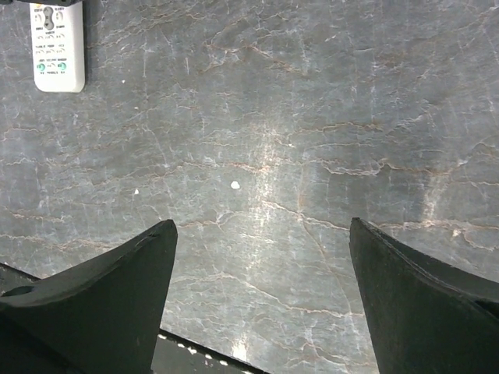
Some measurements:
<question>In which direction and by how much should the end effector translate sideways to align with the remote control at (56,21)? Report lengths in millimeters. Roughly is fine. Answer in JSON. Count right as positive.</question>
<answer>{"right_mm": -173}</answer>
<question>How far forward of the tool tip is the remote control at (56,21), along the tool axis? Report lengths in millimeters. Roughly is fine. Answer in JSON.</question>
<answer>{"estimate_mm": 205}</answer>
